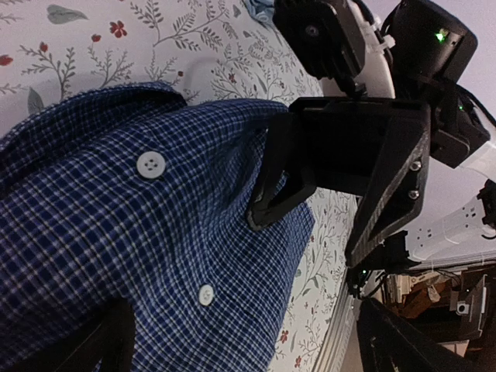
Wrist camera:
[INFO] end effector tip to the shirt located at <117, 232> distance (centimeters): 5.8
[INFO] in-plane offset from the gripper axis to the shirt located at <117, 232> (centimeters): left: 4.8, then up: 3.2
